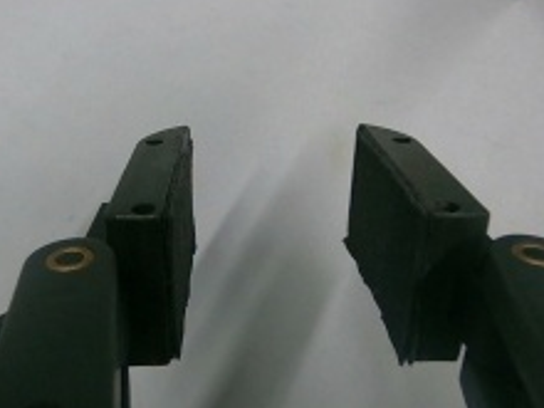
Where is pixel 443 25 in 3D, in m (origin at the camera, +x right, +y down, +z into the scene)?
(0.048, -0.050, 0.154)

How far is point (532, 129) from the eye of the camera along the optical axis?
14.3 cm

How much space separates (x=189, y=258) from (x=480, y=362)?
0.162ft

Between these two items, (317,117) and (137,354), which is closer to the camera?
(137,354)

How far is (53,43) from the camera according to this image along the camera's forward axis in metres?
0.137

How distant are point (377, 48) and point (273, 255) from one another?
0.067 m

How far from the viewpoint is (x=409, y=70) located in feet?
0.479

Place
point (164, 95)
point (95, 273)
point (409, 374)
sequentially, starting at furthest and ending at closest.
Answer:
1. point (164, 95)
2. point (409, 374)
3. point (95, 273)

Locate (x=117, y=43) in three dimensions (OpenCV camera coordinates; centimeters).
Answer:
(-4.1, -4.3, 13.9)

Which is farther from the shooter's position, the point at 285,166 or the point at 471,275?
the point at 285,166

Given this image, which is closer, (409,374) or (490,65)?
(409,374)

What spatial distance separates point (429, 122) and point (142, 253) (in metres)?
0.092

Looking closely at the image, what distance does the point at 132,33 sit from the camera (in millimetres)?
141

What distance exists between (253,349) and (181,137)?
0.046 meters

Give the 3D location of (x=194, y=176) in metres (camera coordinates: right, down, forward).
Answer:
(-0.019, -0.006, 0.126)

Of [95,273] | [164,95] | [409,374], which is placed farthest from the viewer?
[164,95]

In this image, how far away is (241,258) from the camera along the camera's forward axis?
119 millimetres

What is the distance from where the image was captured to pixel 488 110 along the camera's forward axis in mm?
144

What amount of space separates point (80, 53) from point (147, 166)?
66 millimetres

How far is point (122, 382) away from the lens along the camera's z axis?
0.209 feet

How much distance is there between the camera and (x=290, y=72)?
142 millimetres

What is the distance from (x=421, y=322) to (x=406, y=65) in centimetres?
8.5

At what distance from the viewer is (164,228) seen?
0.246ft
